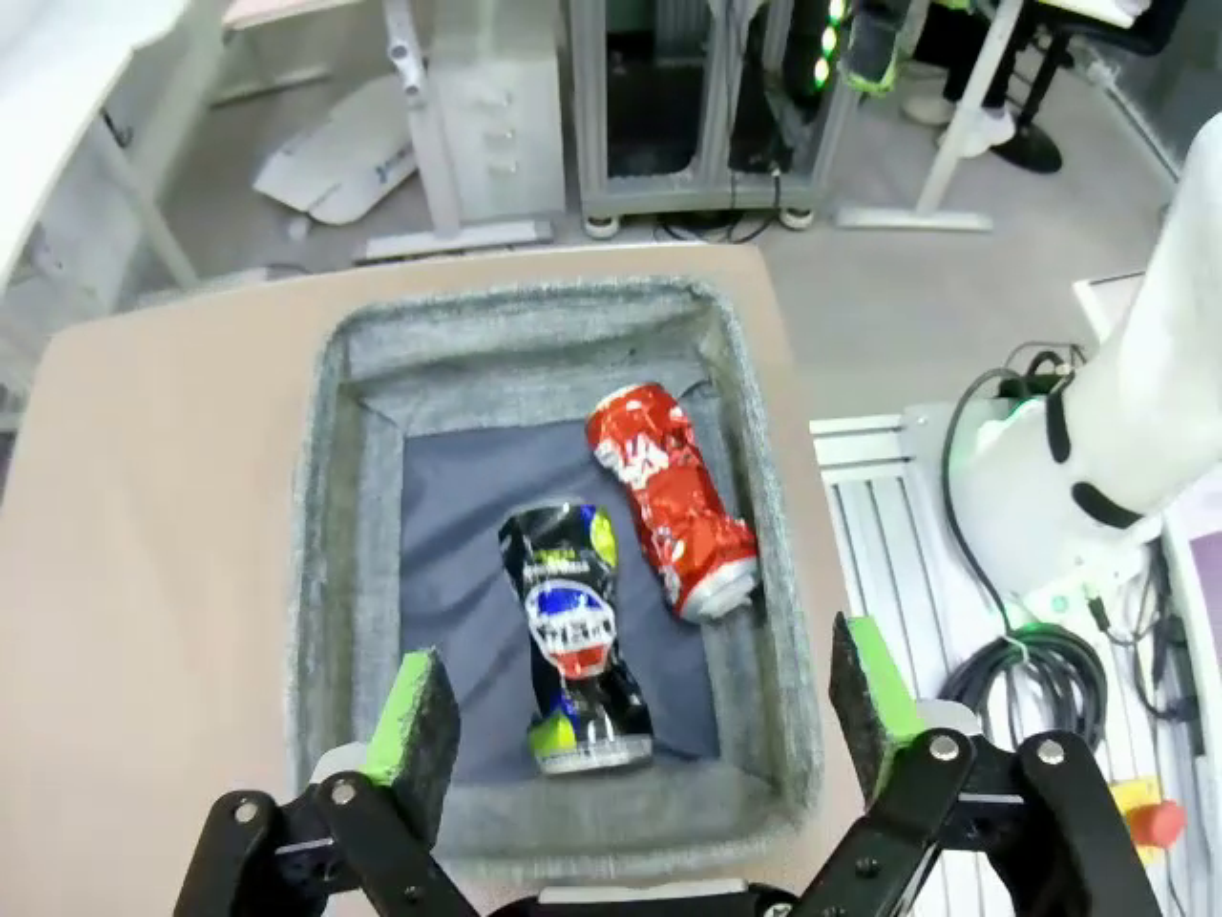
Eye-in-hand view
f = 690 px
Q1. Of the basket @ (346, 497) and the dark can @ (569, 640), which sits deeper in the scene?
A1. The more distant is the basket.

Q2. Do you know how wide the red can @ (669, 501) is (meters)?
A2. Around 0.044m, I'd say.

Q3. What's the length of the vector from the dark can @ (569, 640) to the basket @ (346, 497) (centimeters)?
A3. Roughly 15.3cm in a straight line.

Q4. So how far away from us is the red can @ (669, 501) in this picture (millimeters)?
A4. I'd estimate 345mm.

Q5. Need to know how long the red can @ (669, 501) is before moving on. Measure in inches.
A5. I'd say 5.1in.

